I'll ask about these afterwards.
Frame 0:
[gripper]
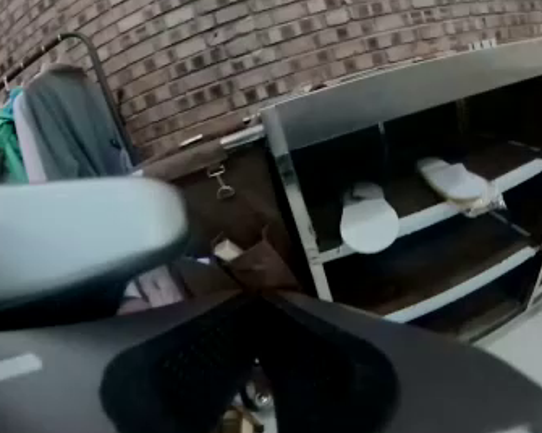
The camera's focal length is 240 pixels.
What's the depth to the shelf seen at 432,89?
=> 333 mm
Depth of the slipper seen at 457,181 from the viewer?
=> 478 mm
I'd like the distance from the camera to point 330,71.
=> 766 mm
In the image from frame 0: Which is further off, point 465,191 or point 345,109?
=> point 465,191
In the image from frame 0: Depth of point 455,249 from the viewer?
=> 707 mm
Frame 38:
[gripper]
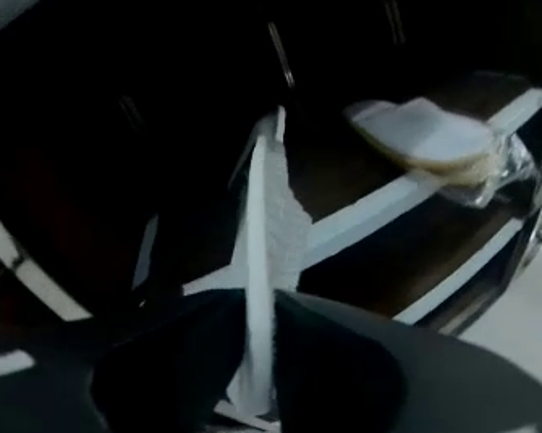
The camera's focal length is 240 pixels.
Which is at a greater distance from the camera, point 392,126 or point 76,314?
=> point 392,126
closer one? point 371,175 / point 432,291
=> point 371,175
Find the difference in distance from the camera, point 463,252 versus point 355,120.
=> 105 mm
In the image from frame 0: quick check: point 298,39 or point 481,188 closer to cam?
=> point 481,188
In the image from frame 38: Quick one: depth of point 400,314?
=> 422 mm
